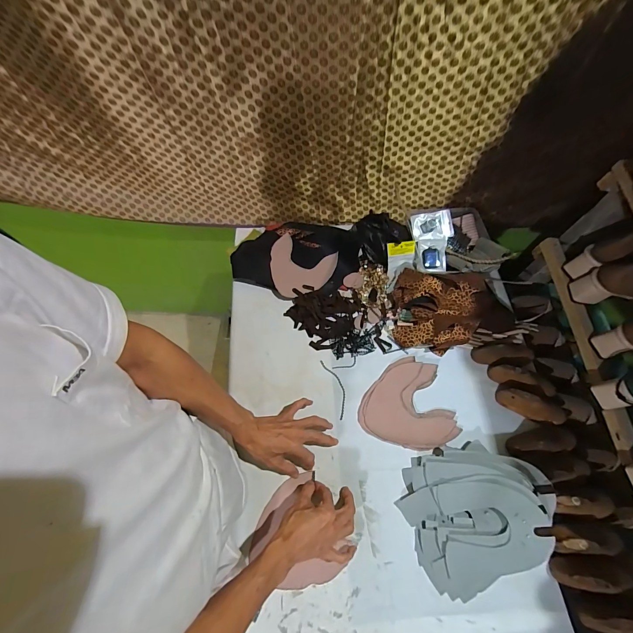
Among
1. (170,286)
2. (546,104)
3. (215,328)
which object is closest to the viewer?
(546,104)

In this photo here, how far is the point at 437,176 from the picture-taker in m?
0.822

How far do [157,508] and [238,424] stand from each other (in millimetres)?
214

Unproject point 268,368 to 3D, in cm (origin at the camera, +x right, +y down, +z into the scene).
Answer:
(-10.6, 11.5, 68.2)

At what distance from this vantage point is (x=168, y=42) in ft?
1.844

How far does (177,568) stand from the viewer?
29.6 centimetres

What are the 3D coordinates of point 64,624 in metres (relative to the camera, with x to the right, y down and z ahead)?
(-0.143, 0.175, 0.176)

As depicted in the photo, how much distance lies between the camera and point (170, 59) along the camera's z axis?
58.8 cm

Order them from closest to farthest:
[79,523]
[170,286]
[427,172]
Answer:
[79,523] → [427,172] → [170,286]

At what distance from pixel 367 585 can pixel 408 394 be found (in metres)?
0.340

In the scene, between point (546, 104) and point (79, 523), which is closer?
point (79, 523)

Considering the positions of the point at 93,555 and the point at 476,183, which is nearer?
the point at 93,555

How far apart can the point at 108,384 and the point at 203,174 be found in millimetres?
720

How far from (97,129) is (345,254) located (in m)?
0.648

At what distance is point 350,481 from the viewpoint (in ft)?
1.961

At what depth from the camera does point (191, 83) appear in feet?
2.053

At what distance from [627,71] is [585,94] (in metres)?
0.061

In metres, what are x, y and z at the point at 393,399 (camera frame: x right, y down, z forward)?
(0.163, 0.177, 0.659)

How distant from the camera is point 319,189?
34.25 inches

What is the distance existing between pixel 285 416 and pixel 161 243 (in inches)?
33.65

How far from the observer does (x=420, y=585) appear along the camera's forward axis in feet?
1.750

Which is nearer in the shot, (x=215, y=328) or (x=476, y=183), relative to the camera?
(x=476, y=183)

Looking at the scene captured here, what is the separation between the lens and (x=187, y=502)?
0.334 m
